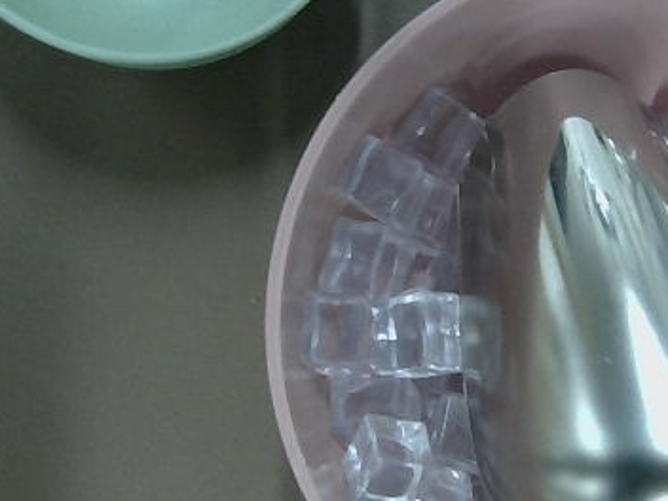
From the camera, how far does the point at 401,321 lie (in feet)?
0.862

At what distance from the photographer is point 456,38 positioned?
24.7 centimetres

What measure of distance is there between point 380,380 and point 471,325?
32 mm

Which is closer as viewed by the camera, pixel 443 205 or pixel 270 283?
pixel 270 283

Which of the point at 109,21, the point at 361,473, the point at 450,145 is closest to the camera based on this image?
the point at 361,473

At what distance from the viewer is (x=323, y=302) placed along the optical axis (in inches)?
10.32

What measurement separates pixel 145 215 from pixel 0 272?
52 millimetres

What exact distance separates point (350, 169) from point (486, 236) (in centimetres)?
4.5

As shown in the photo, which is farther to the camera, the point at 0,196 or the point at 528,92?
the point at 0,196

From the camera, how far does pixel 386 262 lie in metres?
0.269

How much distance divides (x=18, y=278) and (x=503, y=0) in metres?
0.187

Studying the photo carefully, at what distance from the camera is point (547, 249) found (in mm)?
245

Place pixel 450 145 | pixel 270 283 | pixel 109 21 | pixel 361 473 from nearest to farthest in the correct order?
pixel 270 283
pixel 361 473
pixel 450 145
pixel 109 21

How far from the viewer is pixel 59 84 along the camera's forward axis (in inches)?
12.48

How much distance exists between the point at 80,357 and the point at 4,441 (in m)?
0.038

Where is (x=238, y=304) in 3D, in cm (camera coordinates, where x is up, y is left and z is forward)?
(-1.9, 3.4, 31.5)

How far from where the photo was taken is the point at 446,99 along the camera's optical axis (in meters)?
0.270

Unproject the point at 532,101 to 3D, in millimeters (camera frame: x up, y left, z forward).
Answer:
(44, -59, 263)

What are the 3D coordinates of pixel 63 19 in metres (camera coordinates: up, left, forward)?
(0.072, 0.085, 0.289)

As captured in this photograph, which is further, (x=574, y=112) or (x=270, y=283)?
(x=574, y=112)

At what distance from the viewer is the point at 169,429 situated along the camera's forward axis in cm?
31.0

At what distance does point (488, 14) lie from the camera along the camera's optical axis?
242 mm

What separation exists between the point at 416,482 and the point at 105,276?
5.28 inches
